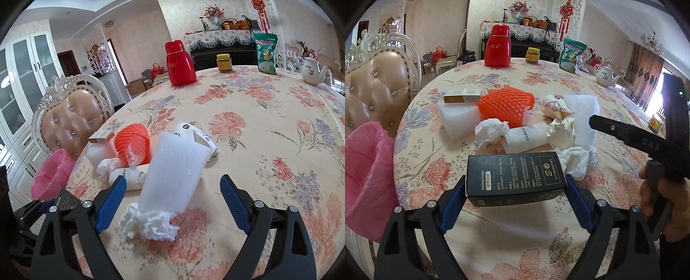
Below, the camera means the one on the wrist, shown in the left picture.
Question: How much larger is the depth of the floral table at column 270, row 133 than that of the white foam sleeve at column 175, row 172? [cm]
Answer: 10.0 centimetres

Question: How far into the scene is the crumpled tissue at column 149, row 224, counting from the camera? [cm]
Answer: 11.8 centimetres

Question: Report the depth difference of the spot at column 269, row 119 with respect to the spot at column 199, row 220. [cm]
Answer: 11.1 centimetres

Question: The spot at column 159, row 239: less than 30 centimetres from camera? Reply YES or NO.
Answer: YES

Question: Distance of the spot at column 132, row 142 from the lens? [cm]
Answer: 22.1 centimetres

